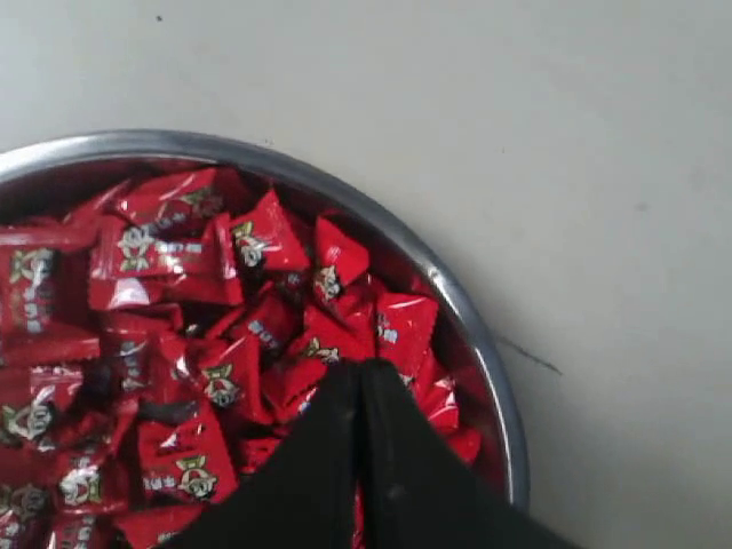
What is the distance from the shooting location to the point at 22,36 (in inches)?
7.83

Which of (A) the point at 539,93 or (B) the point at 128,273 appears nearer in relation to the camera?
(B) the point at 128,273

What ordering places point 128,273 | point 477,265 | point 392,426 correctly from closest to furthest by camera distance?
point 392,426
point 128,273
point 477,265

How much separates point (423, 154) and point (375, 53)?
0.04 metres

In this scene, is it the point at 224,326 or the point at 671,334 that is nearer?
the point at 224,326

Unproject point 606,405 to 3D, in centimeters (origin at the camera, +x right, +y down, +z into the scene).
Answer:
(9.6, 6.1, 22.4)

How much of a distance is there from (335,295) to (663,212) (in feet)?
0.46

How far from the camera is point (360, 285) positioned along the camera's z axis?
0.18 metres

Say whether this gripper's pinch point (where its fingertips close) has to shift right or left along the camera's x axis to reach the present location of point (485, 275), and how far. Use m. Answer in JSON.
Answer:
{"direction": "right", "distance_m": 0.047}

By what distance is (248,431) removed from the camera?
19.4cm

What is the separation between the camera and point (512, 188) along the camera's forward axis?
219 mm

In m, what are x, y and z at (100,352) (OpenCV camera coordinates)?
(-0.081, 0.031, 0.173)

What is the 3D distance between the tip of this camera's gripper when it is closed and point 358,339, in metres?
0.07

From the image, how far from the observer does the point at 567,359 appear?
22.2 centimetres

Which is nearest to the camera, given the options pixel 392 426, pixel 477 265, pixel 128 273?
pixel 392 426

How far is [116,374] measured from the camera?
19.5 centimetres

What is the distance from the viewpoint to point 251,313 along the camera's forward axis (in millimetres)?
187

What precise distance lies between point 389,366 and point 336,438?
2.9 cm

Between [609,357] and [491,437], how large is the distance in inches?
2.74

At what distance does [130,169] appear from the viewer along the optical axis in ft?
0.58

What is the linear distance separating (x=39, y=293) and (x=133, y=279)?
0.03 metres

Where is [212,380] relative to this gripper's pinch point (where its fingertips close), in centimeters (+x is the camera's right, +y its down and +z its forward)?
(-4.6, 0.8, 5.4)

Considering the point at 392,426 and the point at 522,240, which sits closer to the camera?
the point at 392,426

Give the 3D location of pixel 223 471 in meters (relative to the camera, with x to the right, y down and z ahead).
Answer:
(-0.046, 0.073, 0.187)

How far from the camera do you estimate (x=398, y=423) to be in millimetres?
89

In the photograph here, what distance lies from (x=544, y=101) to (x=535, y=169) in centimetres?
2.7

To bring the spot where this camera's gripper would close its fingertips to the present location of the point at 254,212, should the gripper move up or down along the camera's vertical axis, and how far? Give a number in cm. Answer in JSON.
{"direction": "up", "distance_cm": 4.4}
